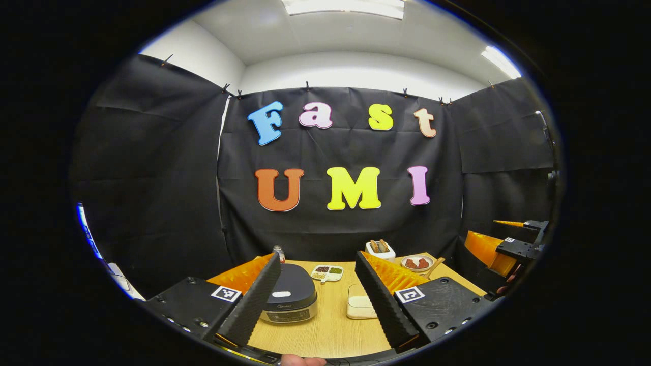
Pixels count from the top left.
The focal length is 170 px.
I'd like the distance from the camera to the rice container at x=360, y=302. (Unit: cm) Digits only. 41.9
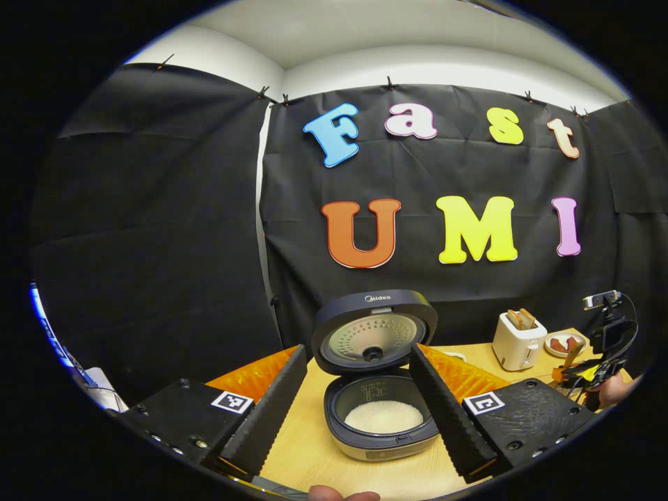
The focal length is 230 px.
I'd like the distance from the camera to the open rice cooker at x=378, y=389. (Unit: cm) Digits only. 38.1
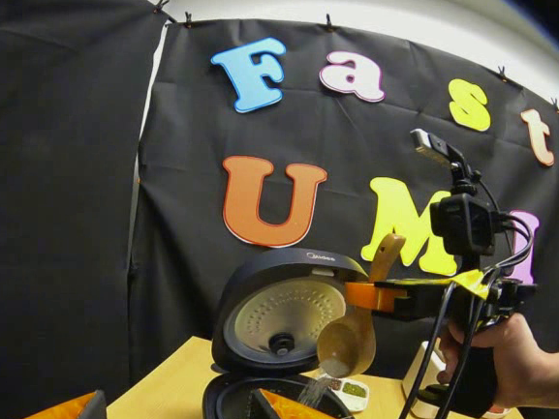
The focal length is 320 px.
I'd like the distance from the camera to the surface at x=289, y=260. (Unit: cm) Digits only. 34.4
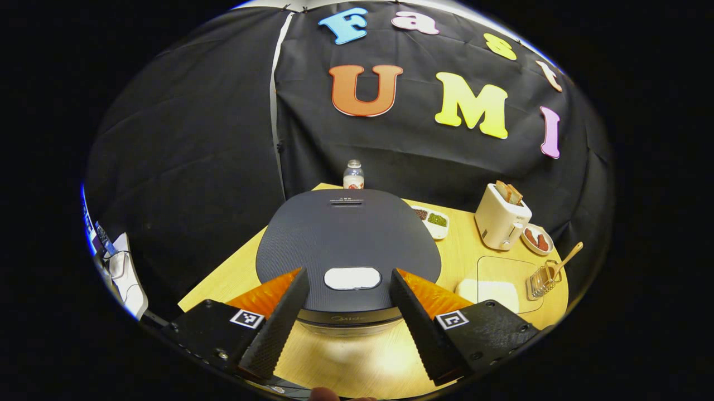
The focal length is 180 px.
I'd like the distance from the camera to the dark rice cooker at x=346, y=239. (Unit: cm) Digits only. 19.4
